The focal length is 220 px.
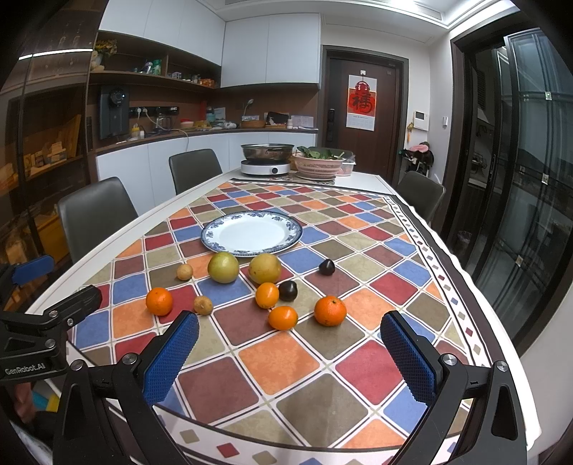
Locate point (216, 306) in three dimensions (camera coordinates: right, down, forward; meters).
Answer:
(-0.102, 0.083, 0.287)

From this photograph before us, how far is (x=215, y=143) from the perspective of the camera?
176.4cm

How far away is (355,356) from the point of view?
224mm

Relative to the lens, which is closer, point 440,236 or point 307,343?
point 307,343

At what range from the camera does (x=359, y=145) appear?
2.274 m

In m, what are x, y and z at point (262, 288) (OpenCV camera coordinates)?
(-0.036, 0.056, 0.286)

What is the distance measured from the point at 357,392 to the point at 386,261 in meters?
0.281

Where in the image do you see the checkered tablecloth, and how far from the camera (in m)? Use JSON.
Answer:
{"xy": [279, 358], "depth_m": 0.222}

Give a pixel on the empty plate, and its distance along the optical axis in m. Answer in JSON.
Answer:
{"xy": [251, 233], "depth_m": 0.478}

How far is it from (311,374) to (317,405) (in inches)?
1.45

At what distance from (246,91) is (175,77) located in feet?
2.719

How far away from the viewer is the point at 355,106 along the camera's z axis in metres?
2.063

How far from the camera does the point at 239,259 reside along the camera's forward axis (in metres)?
0.389

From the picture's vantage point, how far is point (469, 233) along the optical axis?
1634mm

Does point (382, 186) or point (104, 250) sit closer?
point (104, 250)

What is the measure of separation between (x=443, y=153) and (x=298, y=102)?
155.7 centimetres

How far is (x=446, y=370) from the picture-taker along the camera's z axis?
55 mm

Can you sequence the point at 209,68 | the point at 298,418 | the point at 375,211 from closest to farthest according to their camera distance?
the point at 298,418, the point at 375,211, the point at 209,68

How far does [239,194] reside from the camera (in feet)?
2.438
